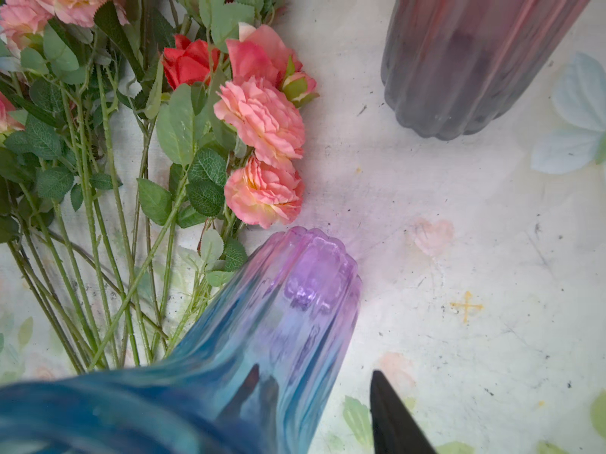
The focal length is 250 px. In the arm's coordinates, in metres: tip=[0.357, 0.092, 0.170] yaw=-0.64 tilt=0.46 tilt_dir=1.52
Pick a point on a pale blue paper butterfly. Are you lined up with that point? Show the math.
Pale blue paper butterfly: at (600, 140)
Going straight down, the gripper lands at: (359, 280)
Gap right in the image ≈ 0.180 m
Gap up in the image ≈ 0.113 m
Image right, in the arm's axes = (cos(yaw), sin(yaw)) = (cos(-0.64), sin(-0.64)) = (0.802, -0.597)
Image up, in the arm's axes = (-sin(yaw), cos(yaw)) = (0.597, 0.802)
Move = gap right × image right + gap up × image up = 0.180 × (0.802, -0.597) + 0.113 × (0.597, 0.802) = (0.212, -0.017) m
New position = tip + move = (0.357, 0.092) + (0.212, -0.017) = (0.569, 0.075) m
Distance to move = √(0.212² + (-0.017)²) = 0.213 m
Lined up (within 0.02 m)? 0.213 ≥ 0.02, so no
